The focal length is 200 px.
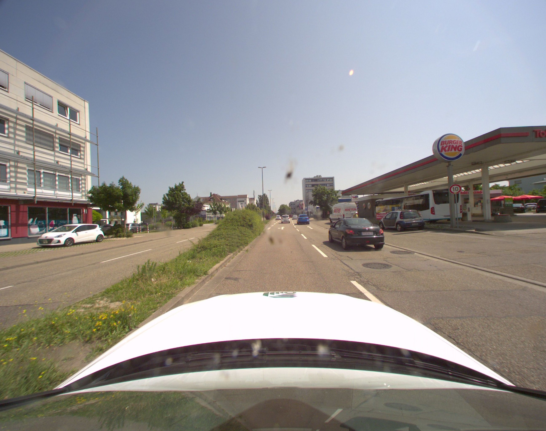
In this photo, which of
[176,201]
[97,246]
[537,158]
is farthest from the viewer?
[176,201]

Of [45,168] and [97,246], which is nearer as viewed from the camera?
[97,246]

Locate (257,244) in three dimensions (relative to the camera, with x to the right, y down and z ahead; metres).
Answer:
(-1.06, 1.57, 10.91)

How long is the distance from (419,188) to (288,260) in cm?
3968

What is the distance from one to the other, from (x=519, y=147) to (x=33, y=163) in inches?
1367

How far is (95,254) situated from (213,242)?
788 centimetres

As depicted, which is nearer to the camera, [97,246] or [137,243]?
[97,246]

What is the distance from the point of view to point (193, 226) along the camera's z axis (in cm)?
3443

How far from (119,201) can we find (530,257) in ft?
82.3

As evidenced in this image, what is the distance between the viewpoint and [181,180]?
30585 millimetres

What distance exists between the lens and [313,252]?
8.09 m

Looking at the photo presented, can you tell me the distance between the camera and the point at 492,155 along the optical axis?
15.2 m

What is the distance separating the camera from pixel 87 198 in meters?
21.2

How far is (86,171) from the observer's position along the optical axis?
2087 centimetres

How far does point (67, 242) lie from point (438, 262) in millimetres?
20500

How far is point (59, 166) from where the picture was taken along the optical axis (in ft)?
59.1

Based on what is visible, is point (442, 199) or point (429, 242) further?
point (442, 199)

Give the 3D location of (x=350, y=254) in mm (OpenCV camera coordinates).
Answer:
(2782, 1494, 7713)

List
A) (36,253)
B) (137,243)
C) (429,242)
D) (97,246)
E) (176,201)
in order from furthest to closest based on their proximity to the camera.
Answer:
(176,201) → (137,243) → (97,246) → (36,253) → (429,242)

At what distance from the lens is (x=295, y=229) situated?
2059 cm

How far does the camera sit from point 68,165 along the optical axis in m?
19.4

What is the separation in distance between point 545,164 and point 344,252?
87.0 ft

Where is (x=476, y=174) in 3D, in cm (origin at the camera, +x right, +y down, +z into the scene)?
(2508, -494, 2572)
